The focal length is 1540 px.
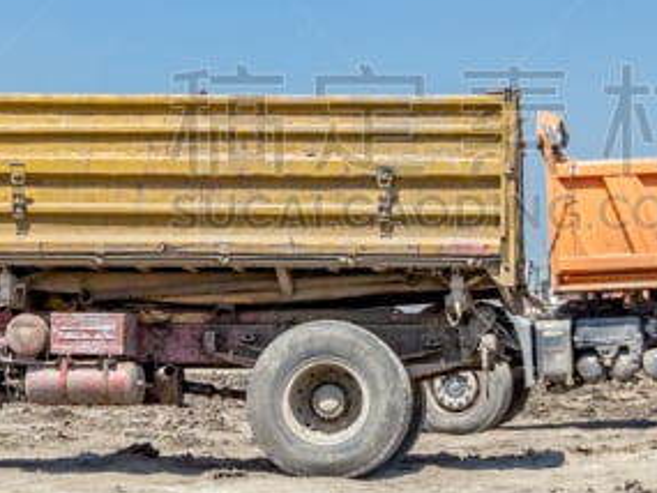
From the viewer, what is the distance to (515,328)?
11901mm

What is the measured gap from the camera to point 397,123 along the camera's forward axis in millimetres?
10843

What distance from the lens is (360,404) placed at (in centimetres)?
1103

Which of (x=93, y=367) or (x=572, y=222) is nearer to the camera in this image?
(x=93, y=367)

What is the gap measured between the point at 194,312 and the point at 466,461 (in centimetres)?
256

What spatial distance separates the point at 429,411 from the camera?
1499 centimetres

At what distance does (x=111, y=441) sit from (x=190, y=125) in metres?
4.73

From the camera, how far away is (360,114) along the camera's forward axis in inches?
427

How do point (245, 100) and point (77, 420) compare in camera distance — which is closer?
point (245, 100)

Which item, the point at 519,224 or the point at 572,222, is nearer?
the point at 519,224

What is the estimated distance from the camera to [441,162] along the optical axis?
10.8 metres

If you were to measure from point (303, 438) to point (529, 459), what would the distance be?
93.7 inches

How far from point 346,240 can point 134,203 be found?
1531mm

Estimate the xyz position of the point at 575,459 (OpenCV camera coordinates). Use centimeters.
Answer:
(202, 174, 1259)

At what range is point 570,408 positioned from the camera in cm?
1846

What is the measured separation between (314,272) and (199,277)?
0.85 meters

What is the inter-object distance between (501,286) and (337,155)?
4.94 ft

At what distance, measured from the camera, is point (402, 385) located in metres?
10.9

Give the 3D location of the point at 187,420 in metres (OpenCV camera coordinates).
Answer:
(-1.49, 1.85, 16.70)

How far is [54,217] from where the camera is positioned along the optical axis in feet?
36.5

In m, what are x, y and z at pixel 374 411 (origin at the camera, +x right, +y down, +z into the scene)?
(0.33, 1.16, 10.90)
